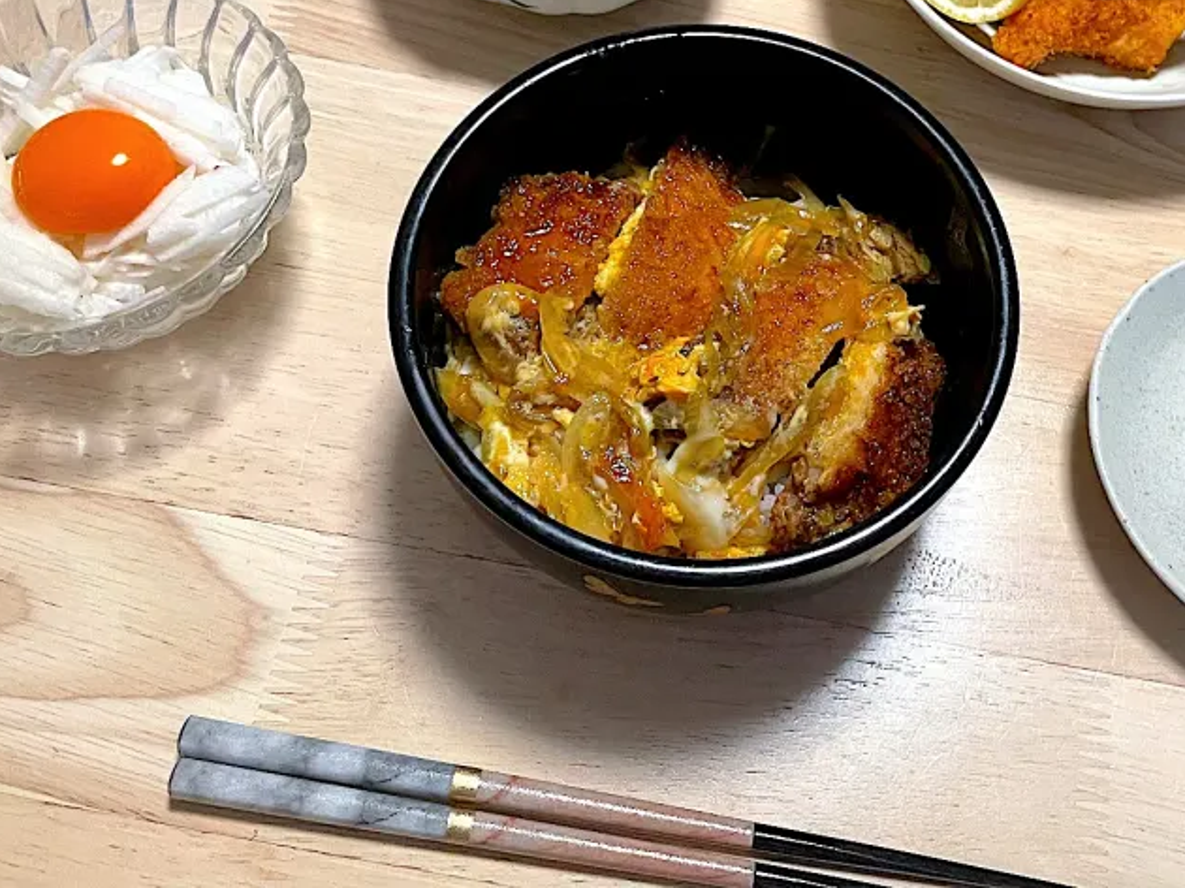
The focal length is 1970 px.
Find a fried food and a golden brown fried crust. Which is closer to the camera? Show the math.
Fried food: at (711, 390), depth ≈ 47.9 cm
Golden brown fried crust: at (1099, 29), depth ≈ 56.9 cm
Compare the depths: 47.9 < 56.9
Closer: fried food
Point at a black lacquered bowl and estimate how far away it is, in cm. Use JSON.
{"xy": [760, 140], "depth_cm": 51.6}
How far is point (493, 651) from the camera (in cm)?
48.3
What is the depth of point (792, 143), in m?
0.515
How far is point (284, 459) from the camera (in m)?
0.506
